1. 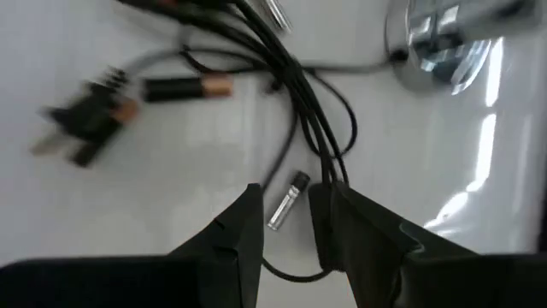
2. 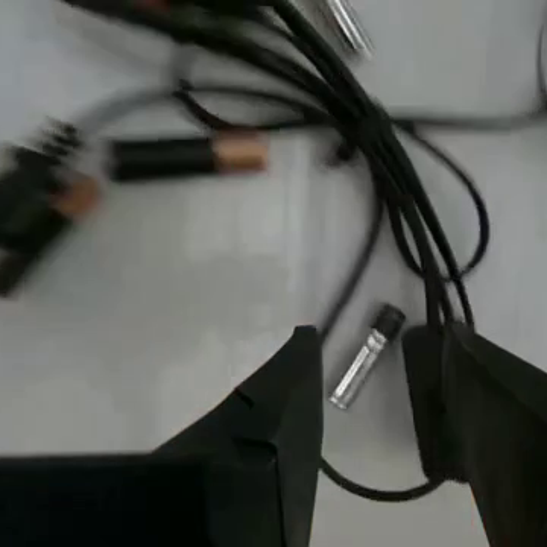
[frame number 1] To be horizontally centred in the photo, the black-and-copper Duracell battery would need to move right.
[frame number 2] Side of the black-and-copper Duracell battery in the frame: left.
